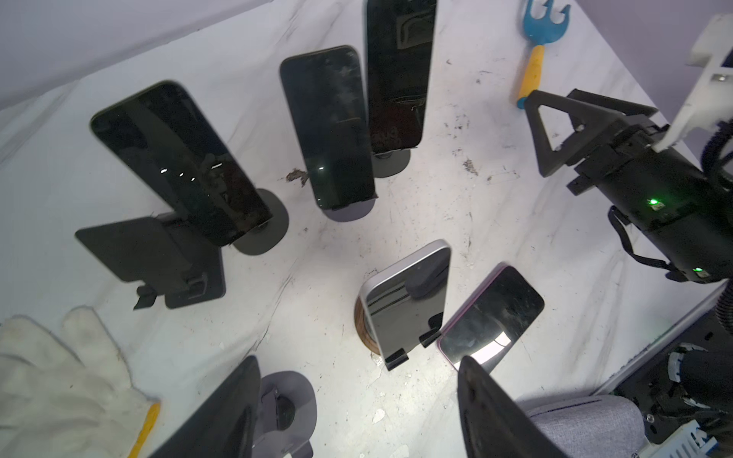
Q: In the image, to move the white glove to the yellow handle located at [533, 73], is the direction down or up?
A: up
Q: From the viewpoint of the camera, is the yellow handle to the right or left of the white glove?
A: right
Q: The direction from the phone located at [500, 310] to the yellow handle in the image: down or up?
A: up
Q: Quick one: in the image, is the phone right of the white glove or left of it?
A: right
